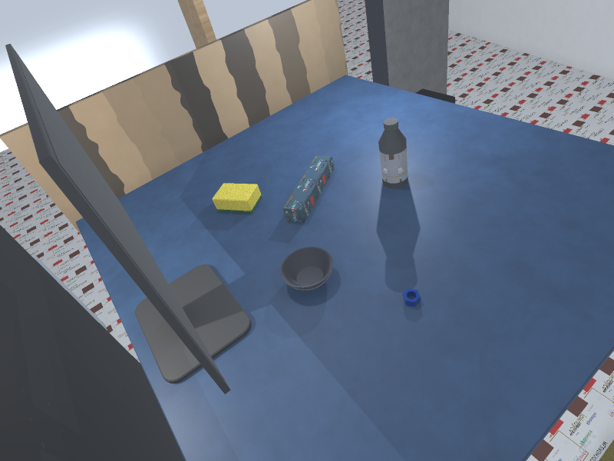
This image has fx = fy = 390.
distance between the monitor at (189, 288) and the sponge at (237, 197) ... 9.8 in
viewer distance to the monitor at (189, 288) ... 30.5 in
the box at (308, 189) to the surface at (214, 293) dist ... 12.3 in
